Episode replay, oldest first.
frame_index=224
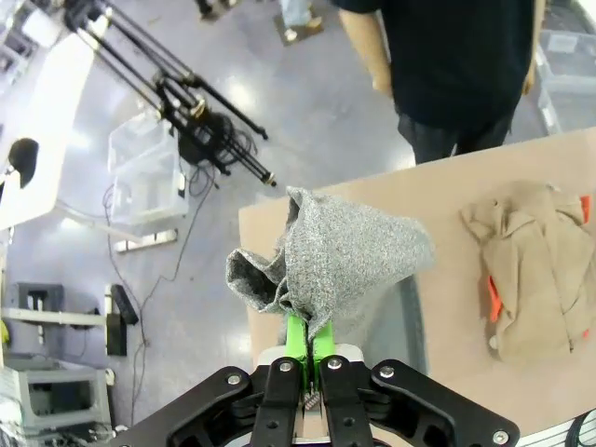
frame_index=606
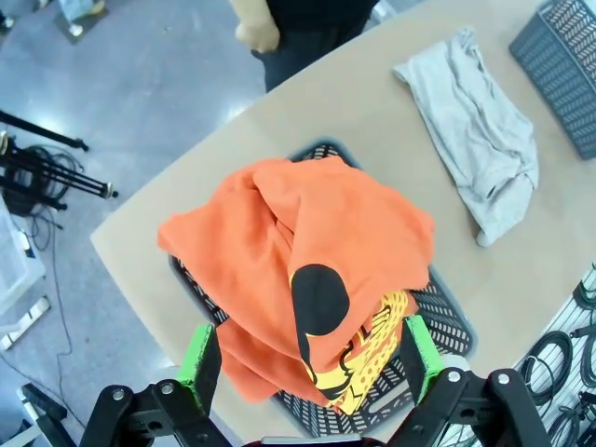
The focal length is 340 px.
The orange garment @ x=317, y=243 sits 0.23 metres from the camera.
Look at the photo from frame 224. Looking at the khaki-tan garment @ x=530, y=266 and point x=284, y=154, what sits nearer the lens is the khaki-tan garment @ x=530, y=266.
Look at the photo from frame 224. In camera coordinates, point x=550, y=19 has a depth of 1.44 metres.
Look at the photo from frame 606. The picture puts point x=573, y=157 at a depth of 0.49 metres.
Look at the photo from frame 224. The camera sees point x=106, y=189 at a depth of 2.26 metres.
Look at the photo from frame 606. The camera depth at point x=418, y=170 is 0.47 metres.
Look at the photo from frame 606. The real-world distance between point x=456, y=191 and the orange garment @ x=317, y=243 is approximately 0.34 metres.
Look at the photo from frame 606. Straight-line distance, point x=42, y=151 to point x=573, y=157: 2.03 metres.
